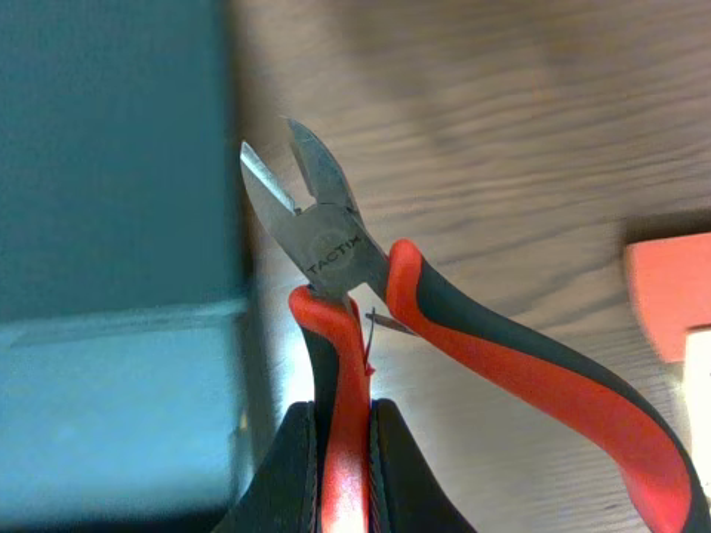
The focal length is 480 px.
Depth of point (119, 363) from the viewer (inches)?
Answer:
9.8 in.
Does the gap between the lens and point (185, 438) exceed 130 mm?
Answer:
Yes.
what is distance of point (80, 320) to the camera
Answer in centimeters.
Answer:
16.2 cm.
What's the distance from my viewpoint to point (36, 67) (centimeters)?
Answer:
17.9 cm.
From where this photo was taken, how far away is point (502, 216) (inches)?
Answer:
9.9 in.
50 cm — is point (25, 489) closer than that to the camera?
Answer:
Yes.
